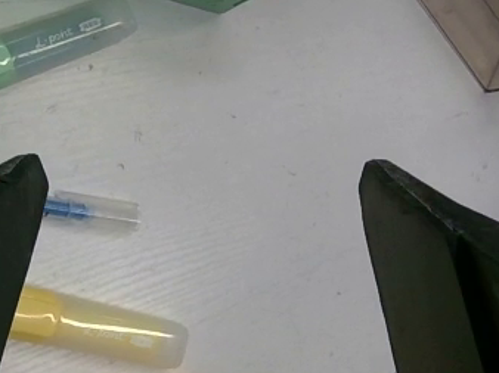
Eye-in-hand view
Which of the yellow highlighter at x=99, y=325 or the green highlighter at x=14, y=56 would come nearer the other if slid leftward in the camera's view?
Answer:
The yellow highlighter
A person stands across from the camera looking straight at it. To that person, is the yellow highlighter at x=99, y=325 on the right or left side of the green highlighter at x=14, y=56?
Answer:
Left
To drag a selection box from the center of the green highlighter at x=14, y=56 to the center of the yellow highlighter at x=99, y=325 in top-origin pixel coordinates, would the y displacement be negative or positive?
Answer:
Positive
